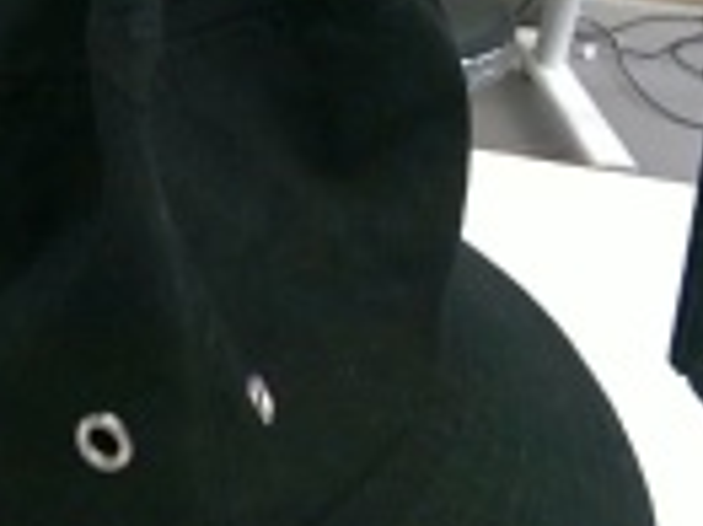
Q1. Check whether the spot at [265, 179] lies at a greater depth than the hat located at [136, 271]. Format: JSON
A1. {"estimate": true}

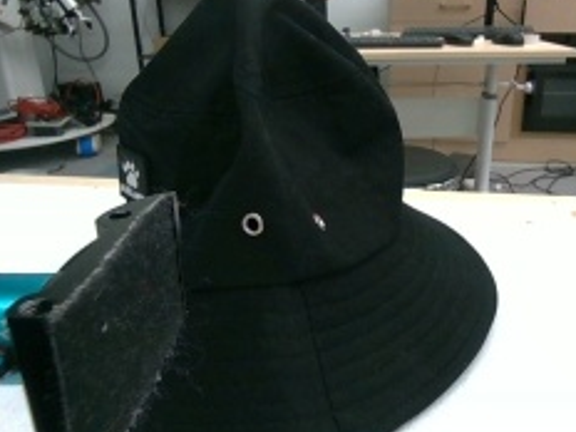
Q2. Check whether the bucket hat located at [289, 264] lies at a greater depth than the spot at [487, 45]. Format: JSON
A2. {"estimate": false}

